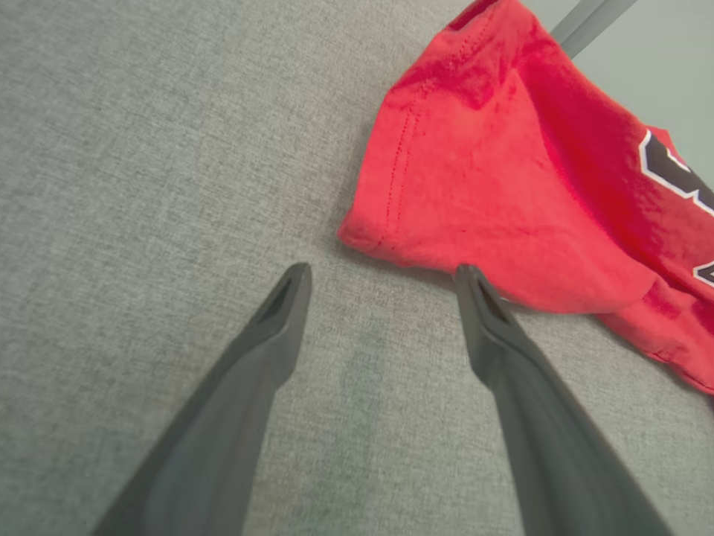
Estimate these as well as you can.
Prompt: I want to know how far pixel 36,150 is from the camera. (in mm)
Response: about 107 millimetres

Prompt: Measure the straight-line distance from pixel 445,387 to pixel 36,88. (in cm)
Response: about 17.2 centimetres

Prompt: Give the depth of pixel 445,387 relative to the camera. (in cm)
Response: about 13.9 centimetres

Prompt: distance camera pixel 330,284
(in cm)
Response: about 13.2 centimetres

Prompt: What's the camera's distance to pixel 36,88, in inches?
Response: about 4.4 inches

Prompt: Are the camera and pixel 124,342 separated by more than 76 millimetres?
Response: yep

